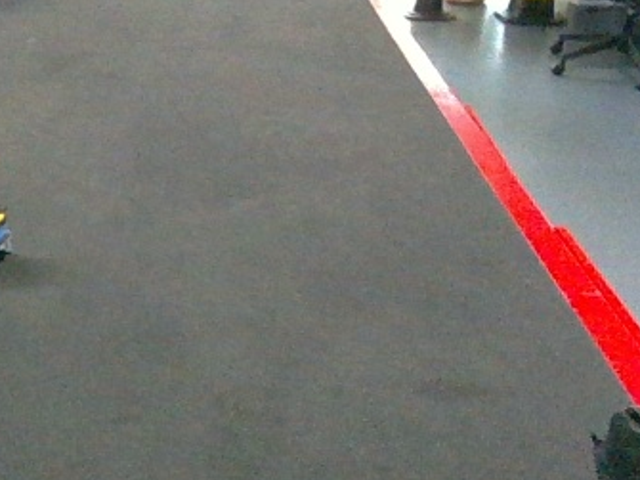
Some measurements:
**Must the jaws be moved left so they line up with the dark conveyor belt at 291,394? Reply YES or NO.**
NO.

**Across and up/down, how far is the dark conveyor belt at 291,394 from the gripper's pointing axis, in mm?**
Right 28 mm, then down 213 mm.

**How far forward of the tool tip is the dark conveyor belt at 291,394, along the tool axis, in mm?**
259 mm.

